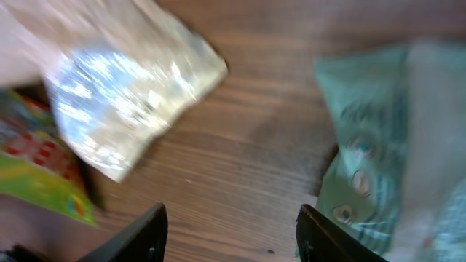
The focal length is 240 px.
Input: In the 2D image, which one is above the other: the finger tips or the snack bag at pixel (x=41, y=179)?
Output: the snack bag at pixel (x=41, y=179)
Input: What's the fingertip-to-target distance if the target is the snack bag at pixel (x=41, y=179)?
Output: 0.210 m
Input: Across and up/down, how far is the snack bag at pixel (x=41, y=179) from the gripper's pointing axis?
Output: 0.174 m left, 0.059 m down
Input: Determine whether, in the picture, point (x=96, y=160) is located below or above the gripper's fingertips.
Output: above
